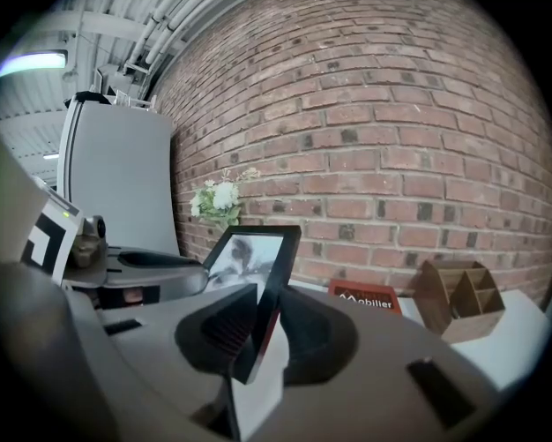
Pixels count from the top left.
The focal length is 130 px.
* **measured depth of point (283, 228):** 0.147 metres.
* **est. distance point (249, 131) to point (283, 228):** 0.392 metres.
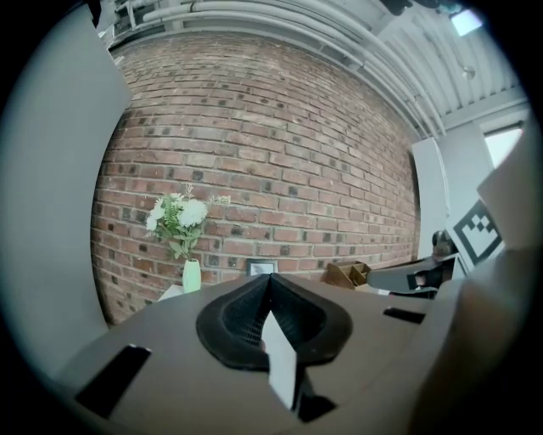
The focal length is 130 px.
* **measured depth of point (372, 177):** 0.623 metres.
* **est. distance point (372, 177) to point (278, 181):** 0.603 metres.
